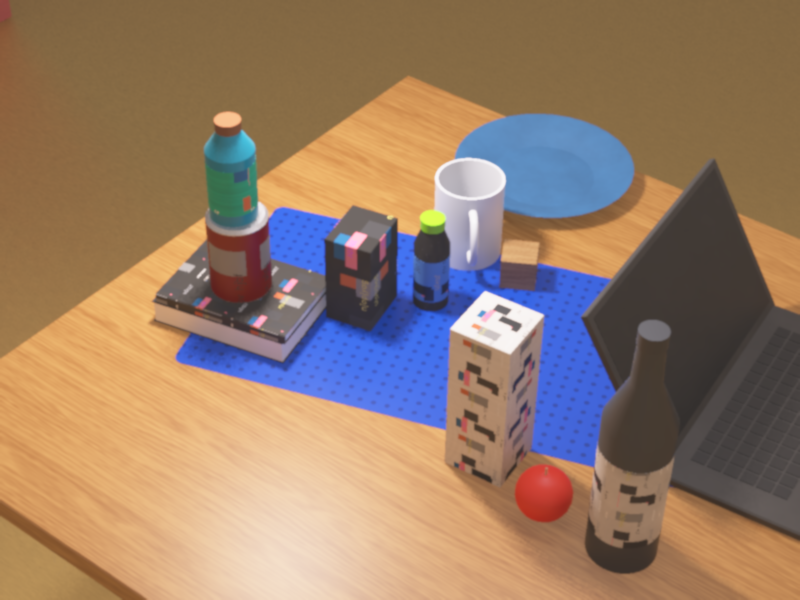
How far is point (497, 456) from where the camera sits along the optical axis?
165.6 centimetres

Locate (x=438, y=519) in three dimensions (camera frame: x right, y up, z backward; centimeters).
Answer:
(4.1, -23.4, -164.9)

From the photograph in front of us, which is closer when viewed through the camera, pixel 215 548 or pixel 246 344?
pixel 215 548

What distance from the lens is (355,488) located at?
1.682 meters

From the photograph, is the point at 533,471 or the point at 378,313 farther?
the point at 378,313

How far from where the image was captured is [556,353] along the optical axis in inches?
72.89

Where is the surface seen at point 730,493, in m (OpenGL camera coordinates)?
(0.356, -0.208, -1.665)

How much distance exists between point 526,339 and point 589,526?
0.204 meters

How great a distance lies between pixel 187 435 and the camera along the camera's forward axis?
1.741m

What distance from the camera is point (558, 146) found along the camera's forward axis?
2.176m

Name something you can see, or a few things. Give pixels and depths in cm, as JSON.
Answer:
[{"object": "box", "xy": [361, 267], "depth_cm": 181.8}, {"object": "plate", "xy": [552, 163], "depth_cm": 214.6}]

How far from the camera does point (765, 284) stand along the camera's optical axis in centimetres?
189.5

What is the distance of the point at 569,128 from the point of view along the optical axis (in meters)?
2.188

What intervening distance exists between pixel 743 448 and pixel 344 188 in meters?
0.677

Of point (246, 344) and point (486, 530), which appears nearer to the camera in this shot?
point (486, 530)

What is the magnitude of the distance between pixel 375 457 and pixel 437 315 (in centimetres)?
25.2

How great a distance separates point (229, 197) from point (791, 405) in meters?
0.683

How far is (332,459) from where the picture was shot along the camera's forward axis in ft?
5.626
